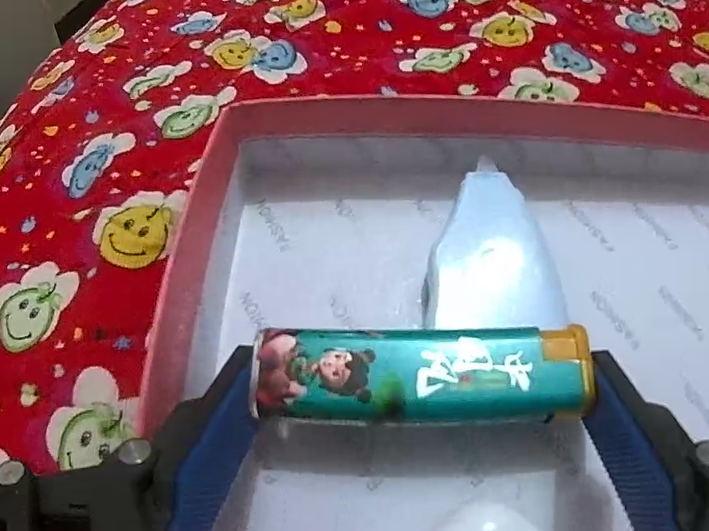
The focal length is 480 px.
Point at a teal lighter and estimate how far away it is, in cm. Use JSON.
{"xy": [420, 376], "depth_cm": 9.9}
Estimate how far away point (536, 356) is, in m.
0.101
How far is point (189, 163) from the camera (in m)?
0.171
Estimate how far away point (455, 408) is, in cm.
9.8
